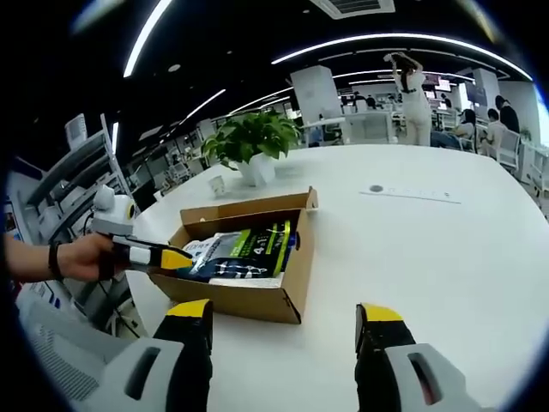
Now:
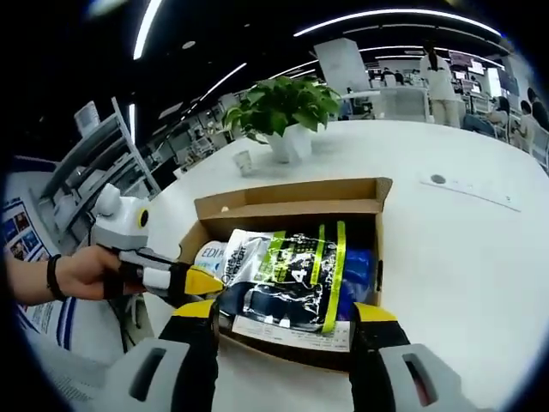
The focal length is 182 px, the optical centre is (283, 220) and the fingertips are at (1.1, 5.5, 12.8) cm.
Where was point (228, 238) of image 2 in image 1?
[205, 238]
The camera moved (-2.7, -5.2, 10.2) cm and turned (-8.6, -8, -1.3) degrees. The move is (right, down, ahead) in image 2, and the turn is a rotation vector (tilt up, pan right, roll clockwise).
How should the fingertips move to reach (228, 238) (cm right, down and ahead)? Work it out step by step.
In image 1: (205, 238)
Lens distortion: small
Without the rotation = (205, 238) rotated by (8.6, 8, 1.3) degrees = (234, 209)
Shift in y = 209 − 238 = -29 px
Pixels from centre = 209 − 220 = -11 px
Depth = (focal length × move down − pixels from centre × move ahead) / shift = (182 × (-5.2) − (-11) × 10.2) / (-29) = (-946.4 − (-112.2)) / (-29) = -834.2 / (-29) = 28.8 cm
Right of the camera ≈ -9.0 cm
Down from the camera ≈ 2.9 cm
Offset = (right, down, depth) − fingertips = (-9.0, 2.9, 28.8) − (1.1, 5.5, 12.8) = (-10.1, -2.6, 16.0) cm
Would the fingertips close on that exact spot? no
